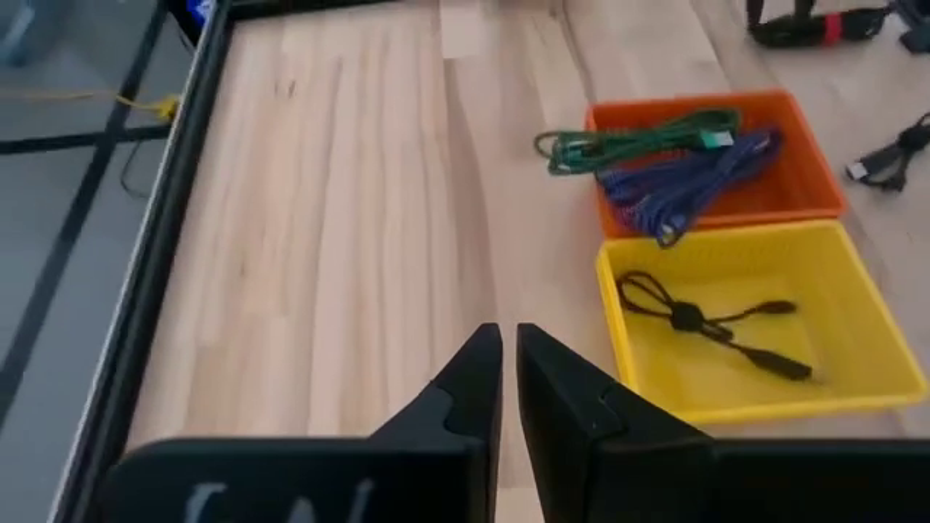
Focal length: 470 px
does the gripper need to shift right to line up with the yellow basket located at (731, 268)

yes

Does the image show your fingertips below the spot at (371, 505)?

no

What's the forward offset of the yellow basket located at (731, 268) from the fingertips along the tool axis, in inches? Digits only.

8.3

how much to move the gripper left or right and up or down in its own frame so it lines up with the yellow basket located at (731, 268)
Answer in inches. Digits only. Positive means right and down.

6.8, 2.3

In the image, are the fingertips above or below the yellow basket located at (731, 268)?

below

